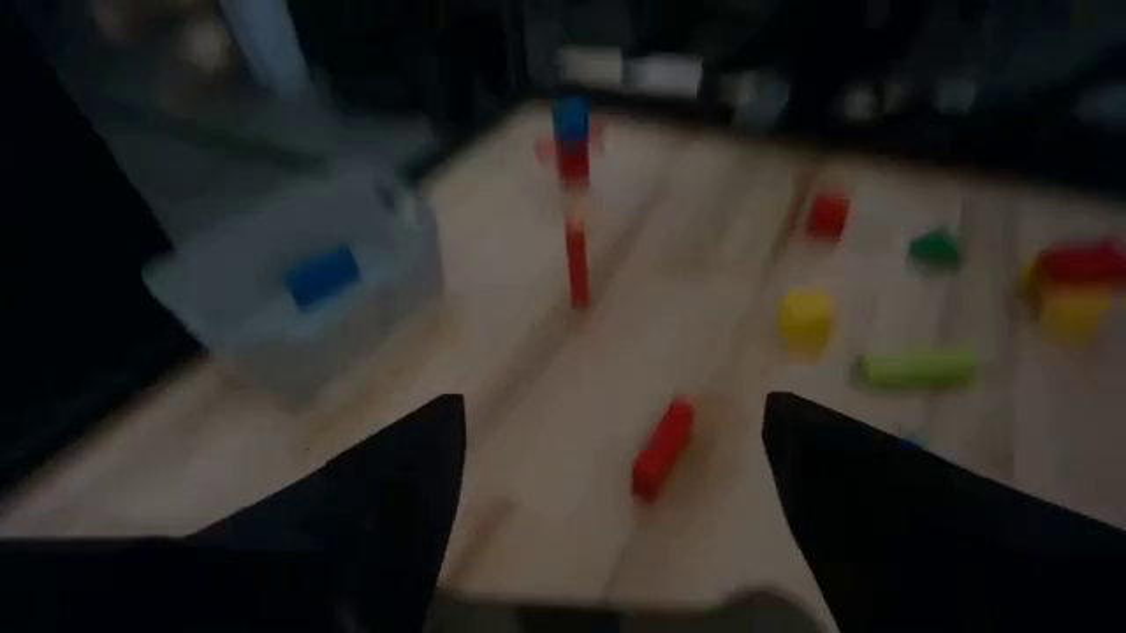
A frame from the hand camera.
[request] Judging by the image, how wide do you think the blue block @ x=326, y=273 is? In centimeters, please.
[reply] 3.7 centimeters, roughly.
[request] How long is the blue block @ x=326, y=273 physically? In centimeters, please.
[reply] Somewhere around 6.2 centimeters.
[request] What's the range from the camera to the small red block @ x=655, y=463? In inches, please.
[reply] Maybe 13.3 inches.
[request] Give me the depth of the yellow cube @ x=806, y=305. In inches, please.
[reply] Estimated at 16.3 inches.
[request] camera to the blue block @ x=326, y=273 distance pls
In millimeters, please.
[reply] That's 503 millimeters.
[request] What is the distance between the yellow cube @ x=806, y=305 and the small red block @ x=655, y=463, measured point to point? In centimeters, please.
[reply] Best guess: 17.4 centimeters.
